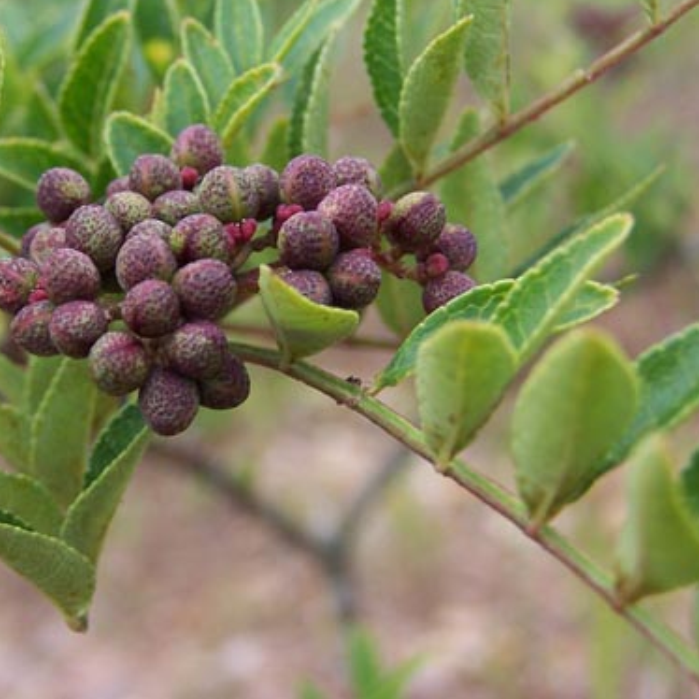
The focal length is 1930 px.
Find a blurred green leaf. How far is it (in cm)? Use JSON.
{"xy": [569, 419], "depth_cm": 14.3}
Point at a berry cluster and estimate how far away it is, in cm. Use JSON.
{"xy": [199, 256], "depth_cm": 16.3}
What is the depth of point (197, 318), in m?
0.162
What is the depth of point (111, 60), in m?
0.202
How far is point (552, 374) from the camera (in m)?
0.139
